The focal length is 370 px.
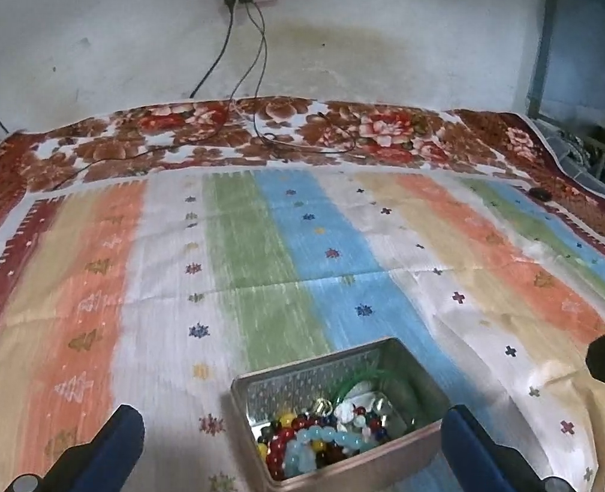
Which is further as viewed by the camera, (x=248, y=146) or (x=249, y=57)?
(x=249, y=57)

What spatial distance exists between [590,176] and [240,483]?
1479mm

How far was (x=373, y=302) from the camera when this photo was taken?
438mm

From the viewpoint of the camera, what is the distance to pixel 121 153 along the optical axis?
0.852 m

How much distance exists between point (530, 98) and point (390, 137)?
855mm

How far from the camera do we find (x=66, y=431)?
0.238 metres

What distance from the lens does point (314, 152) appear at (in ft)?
3.096

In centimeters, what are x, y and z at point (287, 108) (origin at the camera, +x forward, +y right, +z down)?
(109.3, -4.3, -42.9)

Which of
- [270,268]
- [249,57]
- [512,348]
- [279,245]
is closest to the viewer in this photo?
[512,348]

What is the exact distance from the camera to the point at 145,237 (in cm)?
52.8

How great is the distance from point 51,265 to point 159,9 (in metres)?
0.901

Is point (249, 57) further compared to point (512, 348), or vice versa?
point (249, 57)

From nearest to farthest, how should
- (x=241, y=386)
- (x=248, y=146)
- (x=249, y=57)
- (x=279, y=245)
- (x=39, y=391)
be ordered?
(x=241, y=386), (x=39, y=391), (x=279, y=245), (x=248, y=146), (x=249, y=57)

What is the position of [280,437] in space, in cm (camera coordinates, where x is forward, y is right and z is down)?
(26.4, -1.7, 15.1)

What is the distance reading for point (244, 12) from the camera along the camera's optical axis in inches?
38.79

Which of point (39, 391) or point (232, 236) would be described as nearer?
point (39, 391)

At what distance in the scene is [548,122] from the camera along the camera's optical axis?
130.0 centimetres

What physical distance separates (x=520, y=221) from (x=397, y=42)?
0.784 metres

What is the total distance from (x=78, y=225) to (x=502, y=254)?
28.83 inches

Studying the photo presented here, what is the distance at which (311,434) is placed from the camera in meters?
0.257

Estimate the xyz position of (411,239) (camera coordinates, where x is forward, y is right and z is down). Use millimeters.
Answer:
(574, 174, -14)

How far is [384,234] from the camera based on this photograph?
22.63 inches

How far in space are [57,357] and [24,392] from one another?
56 millimetres
